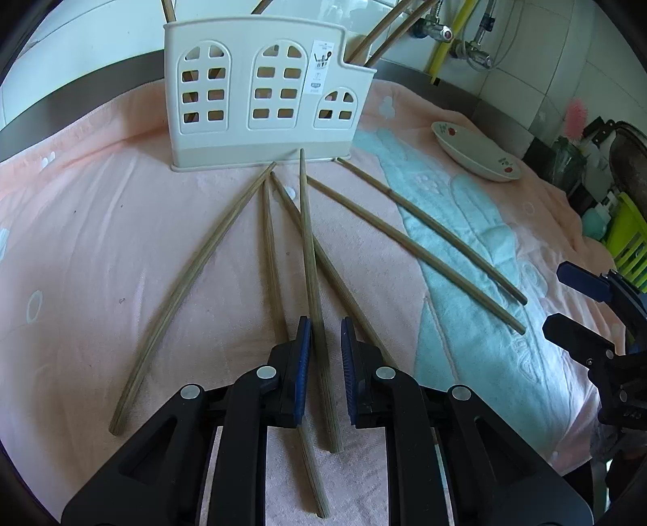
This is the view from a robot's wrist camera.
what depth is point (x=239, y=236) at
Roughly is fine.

about 16 cm

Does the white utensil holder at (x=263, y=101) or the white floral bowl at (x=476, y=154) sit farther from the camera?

the white floral bowl

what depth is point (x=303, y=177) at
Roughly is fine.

about 20 cm

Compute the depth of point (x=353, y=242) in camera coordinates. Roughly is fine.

about 18 cm

